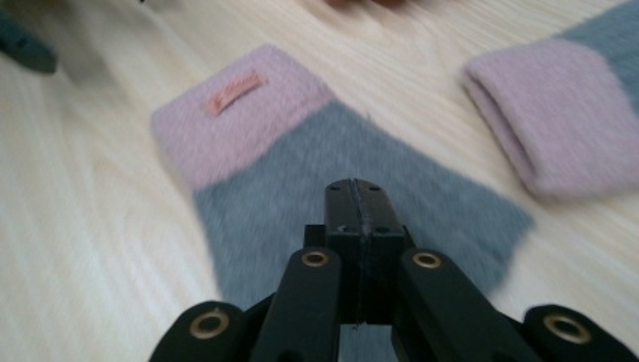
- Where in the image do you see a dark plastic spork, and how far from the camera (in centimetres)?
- I can't answer that: there isn't a dark plastic spork in the photo.
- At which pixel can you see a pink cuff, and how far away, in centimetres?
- (249, 128), 16 cm
